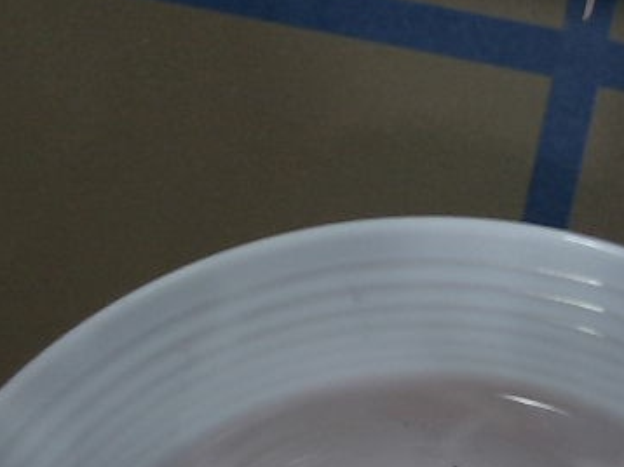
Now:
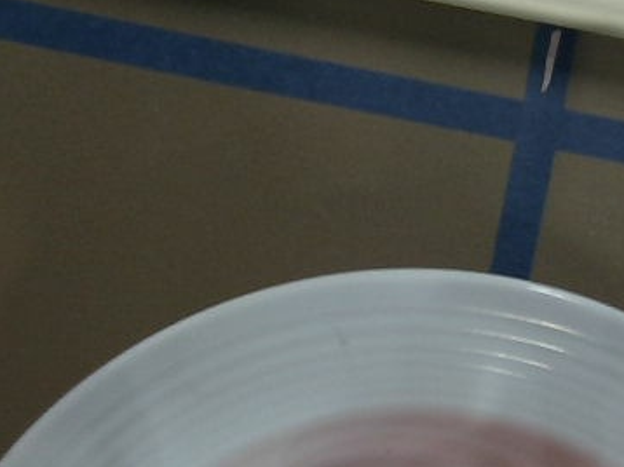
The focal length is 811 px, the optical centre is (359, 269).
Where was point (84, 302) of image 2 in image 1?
[68, 257]
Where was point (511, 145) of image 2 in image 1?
[547, 81]
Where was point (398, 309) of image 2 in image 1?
[417, 261]
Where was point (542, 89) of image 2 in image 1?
[584, 17]
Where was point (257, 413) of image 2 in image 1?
[256, 381]
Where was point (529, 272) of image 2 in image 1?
[566, 223]
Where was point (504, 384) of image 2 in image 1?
[539, 349]
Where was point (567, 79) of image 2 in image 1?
[612, 5]
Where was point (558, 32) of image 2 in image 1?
out of view
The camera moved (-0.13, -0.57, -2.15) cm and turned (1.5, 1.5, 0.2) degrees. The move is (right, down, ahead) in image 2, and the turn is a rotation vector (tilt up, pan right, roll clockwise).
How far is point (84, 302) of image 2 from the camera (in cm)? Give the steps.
Match in image 1: (68, 257)
Lens distortion: small
Corrected for the turn = (68, 257) rotated by (-1.5, -1.5, -0.2) degrees = (44, 279)
Shift in x = 44 − 84 = -40 px
Pixels from centre = 44 − 359 = -315 px
Depth = (focal length × move right − pixels from centre × move ahead) / shift = (811 × (-0.13) − (-315) × (-2.15)) / (-40) = (-105.43 − 677.25) / (-40) = -782.68 / (-40) = 19.6 cm
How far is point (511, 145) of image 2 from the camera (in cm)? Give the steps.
Match in image 1: (547, 81)
Lens distortion: small
Corrected for the turn = (547, 81) rotated by (-1.5, -1.5, -0.2) degrees = (523, 104)
Shift in y = 104 − 145 = -41 px
Pixels from centre = 104 − 269 = -165 px
Depth = (focal length × move down − pixels from centre × move ahead) / shift = (811 × (-0.57) − (-165) × (-2.15)) / (-41) = (-462.27 − 354.75) / (-41) = -817.02 / (-41) = 19.9 cm
